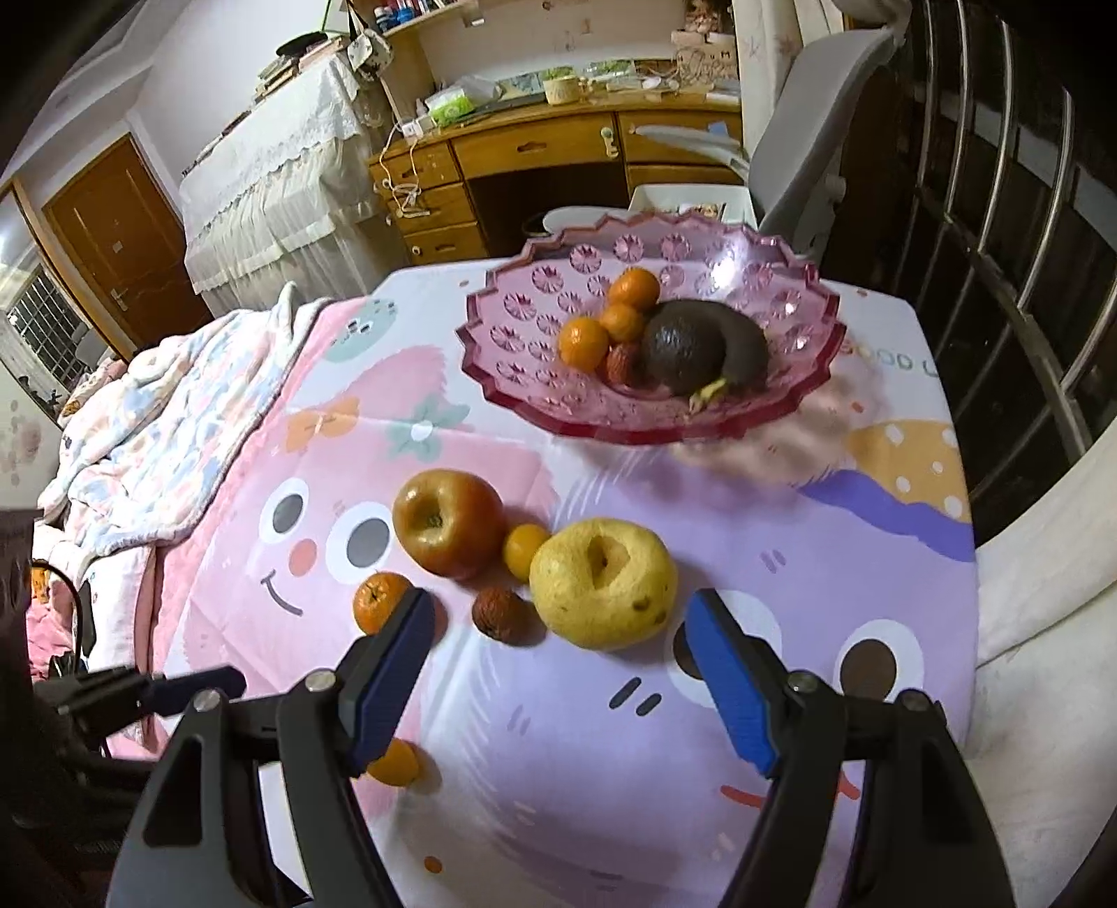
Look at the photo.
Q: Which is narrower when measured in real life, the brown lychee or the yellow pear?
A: brown lychee
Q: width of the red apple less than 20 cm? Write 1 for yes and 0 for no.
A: 1
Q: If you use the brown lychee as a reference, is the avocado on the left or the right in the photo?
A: right
